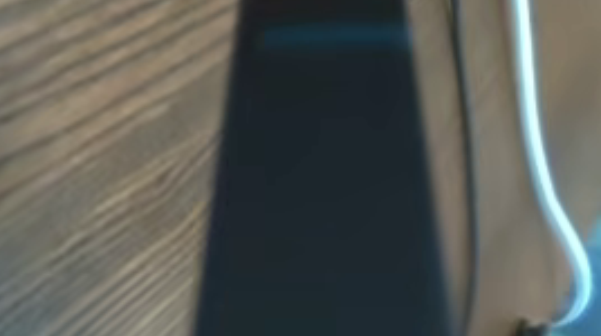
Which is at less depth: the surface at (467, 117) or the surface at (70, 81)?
surface at (70, 81)
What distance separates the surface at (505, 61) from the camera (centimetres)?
45.1
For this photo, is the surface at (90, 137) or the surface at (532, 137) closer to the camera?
surface at (90, 137)
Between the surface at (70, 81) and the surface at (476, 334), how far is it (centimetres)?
34.1
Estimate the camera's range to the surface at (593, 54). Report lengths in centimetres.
60.7
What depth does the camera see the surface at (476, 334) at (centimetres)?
46.6
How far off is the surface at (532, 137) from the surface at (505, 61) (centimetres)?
6.3
